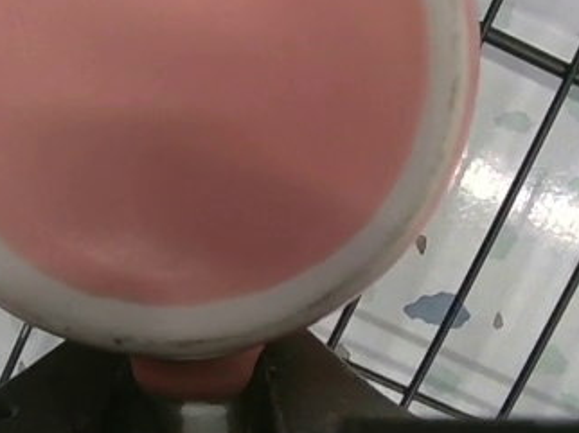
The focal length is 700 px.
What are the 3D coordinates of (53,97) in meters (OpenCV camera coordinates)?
(-0.024, -0.012, 0.068)

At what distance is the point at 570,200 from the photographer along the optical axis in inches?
8.54

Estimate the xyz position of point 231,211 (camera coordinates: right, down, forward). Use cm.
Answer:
(-0.6, -0.1, 7.0)

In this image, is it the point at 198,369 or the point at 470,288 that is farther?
the point at 470,288

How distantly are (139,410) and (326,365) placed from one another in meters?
0.027

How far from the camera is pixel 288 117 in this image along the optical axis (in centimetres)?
7.1

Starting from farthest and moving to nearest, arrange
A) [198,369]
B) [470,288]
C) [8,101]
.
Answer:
[470,288] → [198,369] → [8,101]

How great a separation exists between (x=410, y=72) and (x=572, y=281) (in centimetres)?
17.0

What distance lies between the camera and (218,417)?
9.7 cm

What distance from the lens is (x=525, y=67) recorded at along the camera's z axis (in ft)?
0.687

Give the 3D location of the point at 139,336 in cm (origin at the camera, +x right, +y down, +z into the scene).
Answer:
(-1.5, 1.2, 7.2)

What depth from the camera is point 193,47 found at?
70mm

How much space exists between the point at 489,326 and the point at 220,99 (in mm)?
174

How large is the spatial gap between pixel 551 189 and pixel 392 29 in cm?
16.1

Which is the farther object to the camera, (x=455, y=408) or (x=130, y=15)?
(x=455, y=408)

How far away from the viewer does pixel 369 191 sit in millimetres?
71

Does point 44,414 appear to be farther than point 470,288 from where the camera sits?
No

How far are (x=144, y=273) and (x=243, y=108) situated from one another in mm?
19

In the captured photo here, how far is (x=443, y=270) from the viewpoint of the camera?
0.220 m

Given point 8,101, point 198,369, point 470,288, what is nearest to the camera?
point 8,101

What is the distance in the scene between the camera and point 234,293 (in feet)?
0.233

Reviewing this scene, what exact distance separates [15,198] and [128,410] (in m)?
0.025

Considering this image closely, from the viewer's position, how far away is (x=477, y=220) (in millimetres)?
218
